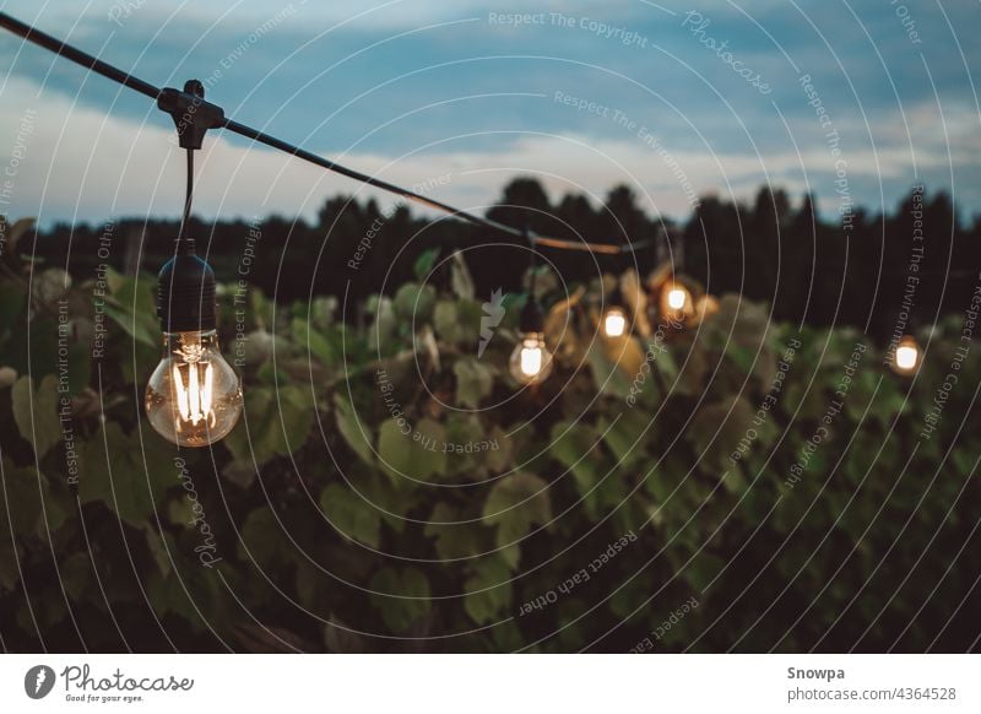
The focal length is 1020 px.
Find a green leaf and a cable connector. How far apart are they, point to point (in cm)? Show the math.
Green leaf: at (128, 472), depth ≈ 96.5 cm
Cable connector: at (190, 113), depth ≈ 74.2 cm
Gap in the image plane ≈ 31.1 cm
Depth gap = 96.5 − 74.2 = 22.3 cm
Total distance = √(gap in the image plane² + depth gap²) = √(31.1² + 22.3²) = 38.3 cm
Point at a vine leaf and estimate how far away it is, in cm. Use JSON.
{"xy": [516, 507], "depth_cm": 111.9}
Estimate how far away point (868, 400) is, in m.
1.381
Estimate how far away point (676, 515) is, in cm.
127.8
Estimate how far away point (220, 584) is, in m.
1.073
